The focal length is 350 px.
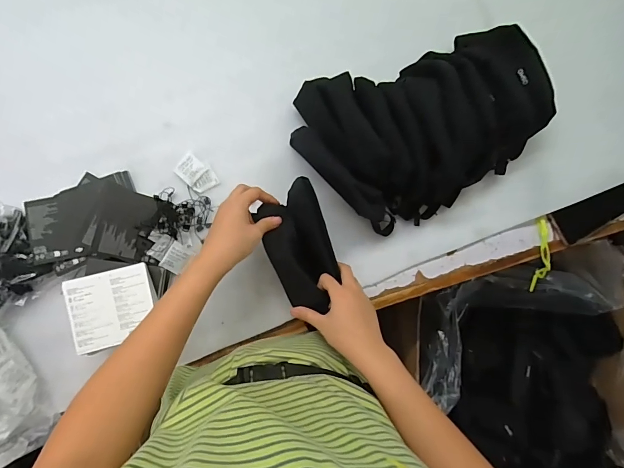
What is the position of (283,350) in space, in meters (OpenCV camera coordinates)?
(-0.033, 0.137, 0.412)

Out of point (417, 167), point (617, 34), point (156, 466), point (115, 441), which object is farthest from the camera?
point (617, 34)

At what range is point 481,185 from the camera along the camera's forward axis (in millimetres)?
599

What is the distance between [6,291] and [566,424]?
3.743ft

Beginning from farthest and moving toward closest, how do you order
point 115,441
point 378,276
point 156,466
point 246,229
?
point 378,276 > point 246,229 > point 115,441 > point 156,466

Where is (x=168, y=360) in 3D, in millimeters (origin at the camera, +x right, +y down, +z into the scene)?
(-146, 128, 355)

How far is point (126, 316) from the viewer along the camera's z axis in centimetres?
44.9

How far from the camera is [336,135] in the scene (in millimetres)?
516

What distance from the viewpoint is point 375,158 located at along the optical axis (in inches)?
19.99

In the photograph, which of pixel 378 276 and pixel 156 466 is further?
pixel 378 276

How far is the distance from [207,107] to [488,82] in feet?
1.488

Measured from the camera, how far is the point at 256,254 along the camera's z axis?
547 mm

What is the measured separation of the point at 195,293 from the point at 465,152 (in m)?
0.426

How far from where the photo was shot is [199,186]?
548 mm

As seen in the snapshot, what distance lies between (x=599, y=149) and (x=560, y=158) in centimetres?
6.9

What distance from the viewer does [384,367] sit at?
1.305 ft

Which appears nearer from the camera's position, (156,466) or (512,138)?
(156,466)

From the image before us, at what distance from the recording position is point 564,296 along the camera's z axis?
648 mm

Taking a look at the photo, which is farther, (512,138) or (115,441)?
(512,138)

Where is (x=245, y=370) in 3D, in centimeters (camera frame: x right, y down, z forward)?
(-7.3, 15.1, 38.7)

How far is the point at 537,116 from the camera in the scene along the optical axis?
0.552 metres

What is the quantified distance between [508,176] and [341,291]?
374 mm

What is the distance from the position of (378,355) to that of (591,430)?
787mm
